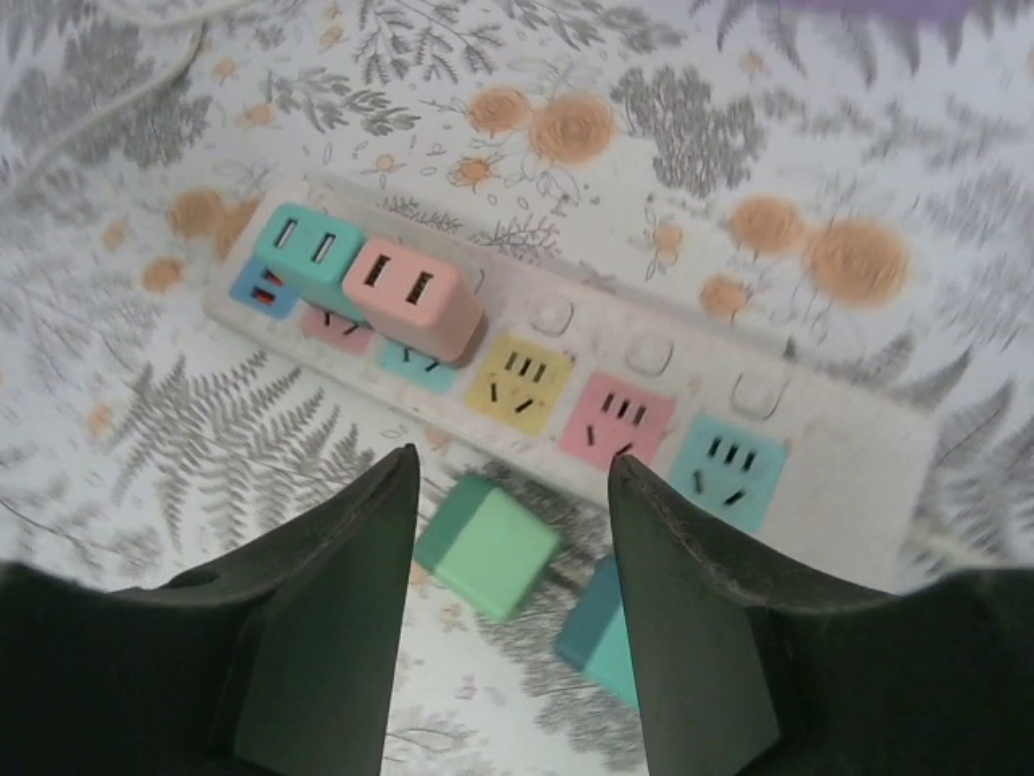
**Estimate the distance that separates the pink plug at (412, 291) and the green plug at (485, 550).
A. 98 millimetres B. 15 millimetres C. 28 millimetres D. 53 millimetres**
A.

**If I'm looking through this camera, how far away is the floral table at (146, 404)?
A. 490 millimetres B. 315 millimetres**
B.

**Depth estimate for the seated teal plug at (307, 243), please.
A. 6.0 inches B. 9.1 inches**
B.

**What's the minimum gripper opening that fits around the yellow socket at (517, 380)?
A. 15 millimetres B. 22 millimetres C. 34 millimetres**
C.

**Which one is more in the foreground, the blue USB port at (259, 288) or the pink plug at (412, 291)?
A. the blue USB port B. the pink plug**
B.

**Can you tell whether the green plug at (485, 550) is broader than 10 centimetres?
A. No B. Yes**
A.

